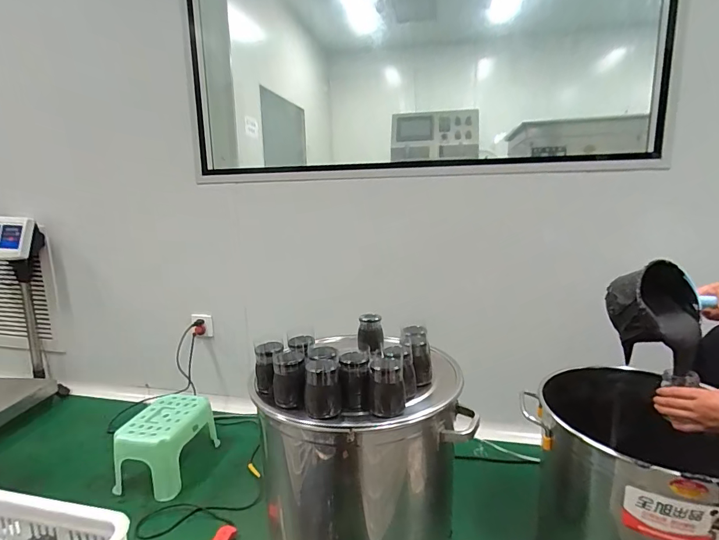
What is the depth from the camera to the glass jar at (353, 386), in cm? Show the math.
Edge pixels: (353, 350), (353, 413)
Physical size parallel to the image plane ≈ 11.9 cm
Apparent size = 413 − 350 = 63 px
Focal length ≈ 390 px
Depth = focal length × physical size / apparent size = 390 × 11.9 / 63 = 73.7 cm
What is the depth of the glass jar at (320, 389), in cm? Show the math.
Edge pixels: (322, 359), (322, 419)
Physical size parallel to the image plane ≈ 11.2 cm
Apparent size = 419 − 359 = 60 px
Depth = focal length × physical size / apparent size = 390 × 11.2 / 60 = 72.8 cm
